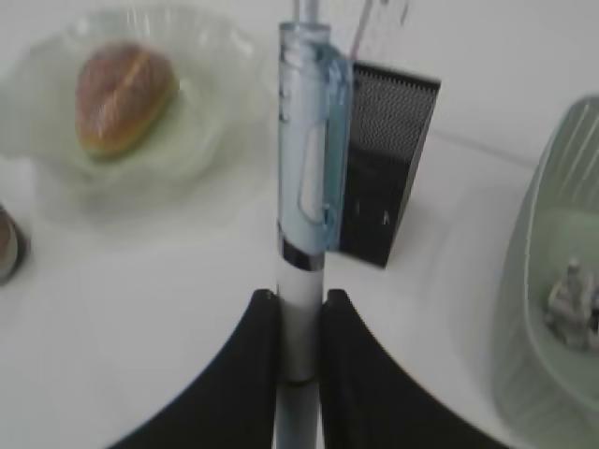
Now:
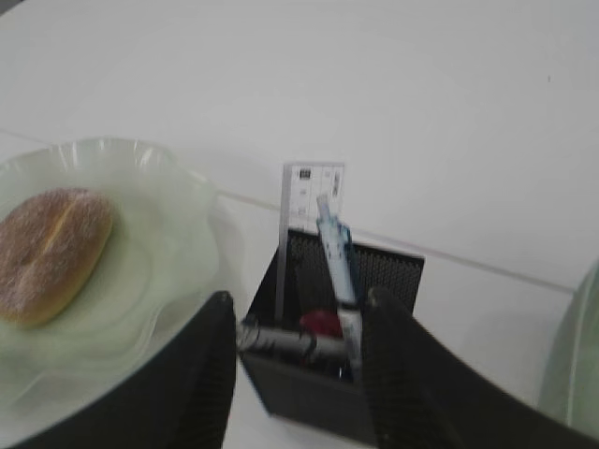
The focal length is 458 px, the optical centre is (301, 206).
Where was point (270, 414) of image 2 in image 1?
hidden
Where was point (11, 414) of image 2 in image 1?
[88, 211]
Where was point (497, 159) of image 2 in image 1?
[505, 70]
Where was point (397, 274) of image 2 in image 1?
[417, 100]
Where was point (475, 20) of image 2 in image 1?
out of view
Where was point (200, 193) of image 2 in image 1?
[252, 61]
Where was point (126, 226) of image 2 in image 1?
[183, 91]
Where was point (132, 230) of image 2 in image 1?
[188, 94]
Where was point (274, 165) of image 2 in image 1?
hidden
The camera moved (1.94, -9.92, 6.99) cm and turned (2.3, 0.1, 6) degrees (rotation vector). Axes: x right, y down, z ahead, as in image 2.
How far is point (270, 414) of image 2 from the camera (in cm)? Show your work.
Same point in image 1: hidden, so can't triangulate
Estimated depth ≈ 28.6 cm
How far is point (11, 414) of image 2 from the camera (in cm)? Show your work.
Same point in image 1: (88, 211)
Lens distortion: small
Without the rotation = (88, 211) rotated by (-2.3, -0.1, -6) degrees = (89, 252)
Shift in y = 252 − 414 = -162 px
Pixels from centre = 252 − 206 = 46 px
Depth = (focal length × move down − pixels from centre × move ahead) / shift = (458 × (-9.92) − 46 × 6.99) / (-162) = (-4543.36 − 321.54) / (-162) = -4864.9 / (-162) = 30.0 cm
